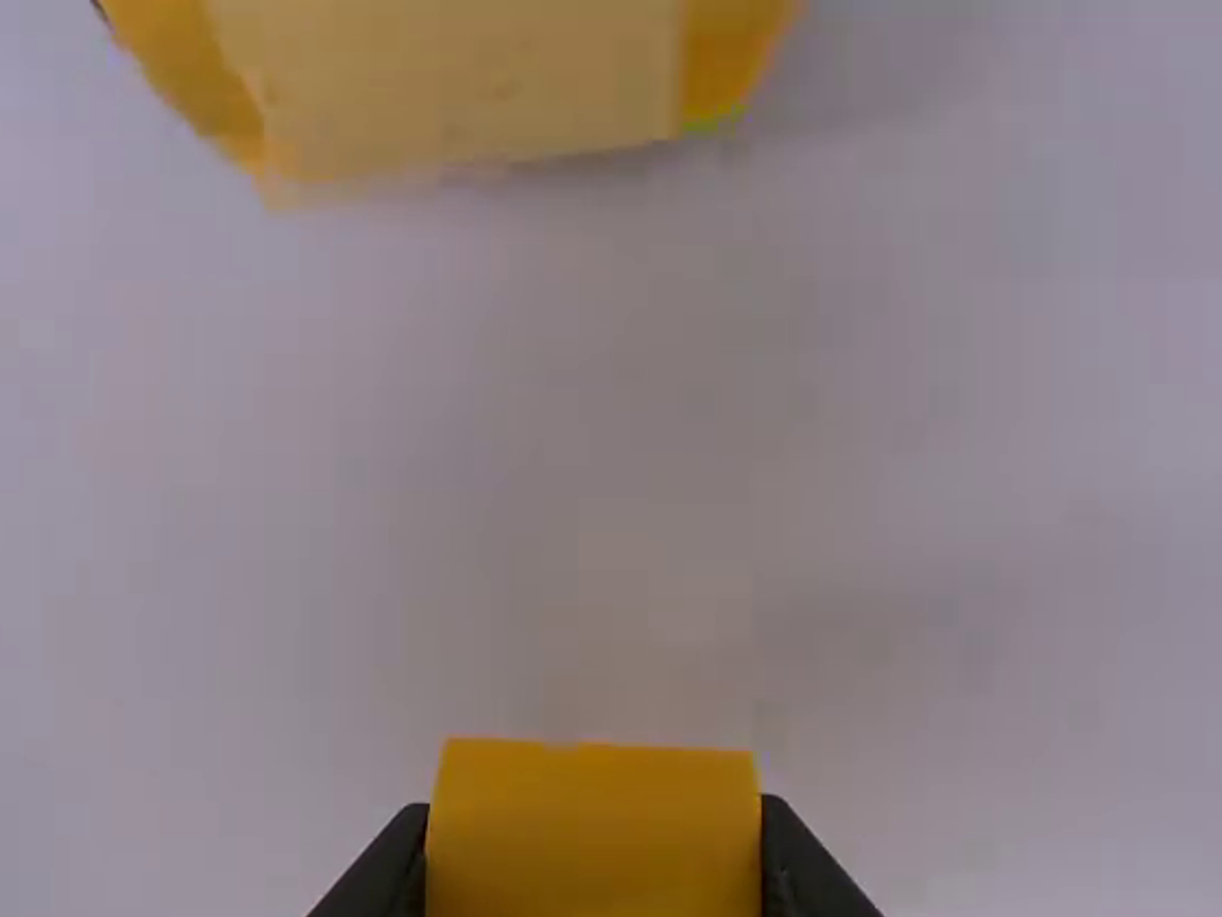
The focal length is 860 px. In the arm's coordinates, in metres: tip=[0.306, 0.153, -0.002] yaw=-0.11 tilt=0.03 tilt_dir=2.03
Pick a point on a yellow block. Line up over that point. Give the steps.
Yellow block: at (590, 822)
Where the gripper would land: (587, 848)
Offset right in the picture ≈ 0.001 m
Offset up in the picture ≈ 0.012 m
Picture right, in the arm's axes = (cos(yaw), sin(yaw)) = (cos(-0.11), sin(-0.11)) = (0.994, -0.110)
Picture up, in the arm's axes = (-sin(yaw), cos(yaw)) = (0.110, 0.994)
Move = offset right · picture right + offset up · picture up = 0.001 · (0.994, -0.110) + 0.012 · (0.110, 0.994) = (0.002, 0.012) m
Target = tip + move = (0.306, 0.153) + (0.002, 0.012) = (0.308, 0.165) m
Length of the move = √(0.002² + 0.012²) = 0.012 m
Already lined up (within 0.02 m)? 0.012 < 0.02, so yes
